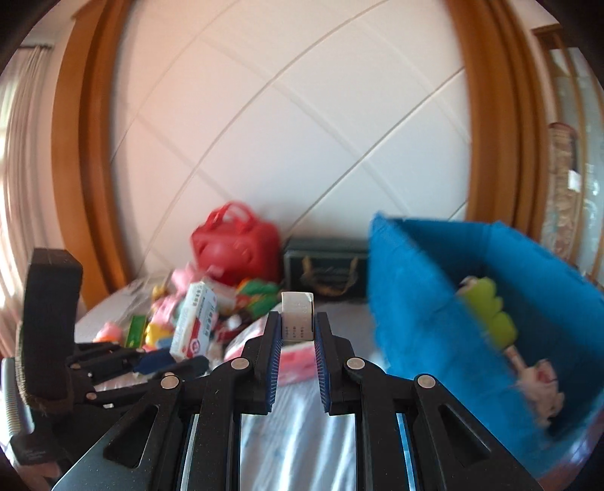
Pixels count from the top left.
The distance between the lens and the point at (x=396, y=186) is 77.0 centimeters.
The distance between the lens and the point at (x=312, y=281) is 70.3 centimeters.
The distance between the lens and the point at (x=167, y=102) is 66.6 centimeters.
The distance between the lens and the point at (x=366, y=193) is 78.9 centimeters.
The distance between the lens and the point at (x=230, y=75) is 63.1 centimeters.
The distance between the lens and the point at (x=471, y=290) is 43.4 centimeters.
